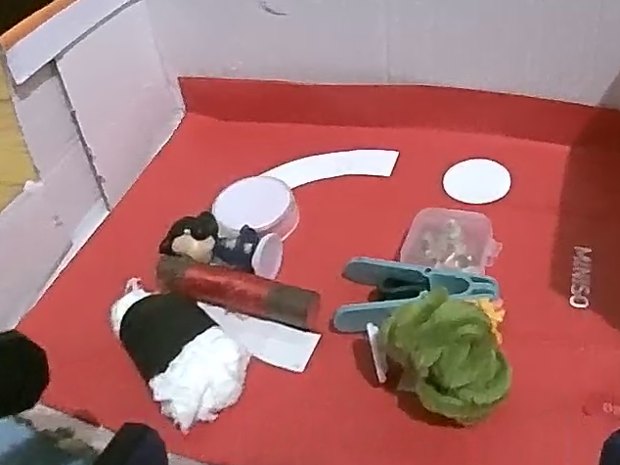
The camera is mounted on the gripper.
If the green fuzzy ball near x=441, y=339 started tipping sideways toward the red tube, which side of the green fuzzy ball, left or right as the camera sees it, would need a brace? Answer: Left.
Is it accurate to tell a viewer of this photo that the black-and-white roll sits on the left side of the green fuzzy ball? Answer: Yes.
Suppose a fan blew on the black-and-white roll from the side that faces away from the centre of the picture. Which way would it get pushed, left or right? Answer: Right.
